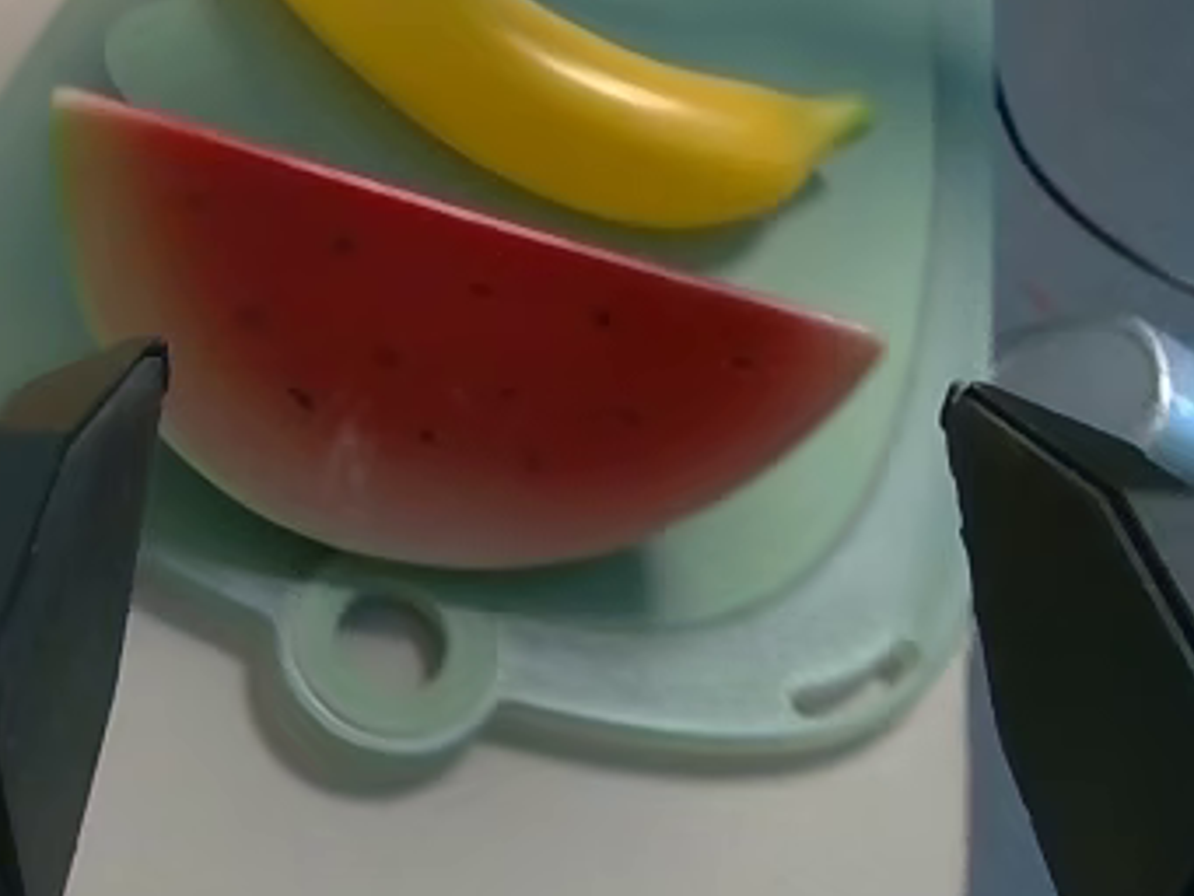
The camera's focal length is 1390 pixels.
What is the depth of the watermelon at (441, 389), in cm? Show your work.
Actual span: about 11.1 cm
Endpoints: (78, 279), (745, 482)
Span in the image = sqrt((745 - 78)^2 + (482 - 279)^2) = 697 px
Depth = focal length * actual span / span in the image = 1390 * 11.1 / 697 = 22.1 cm
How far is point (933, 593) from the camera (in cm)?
25.8
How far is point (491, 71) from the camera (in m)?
0.298
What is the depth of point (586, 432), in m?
0.216
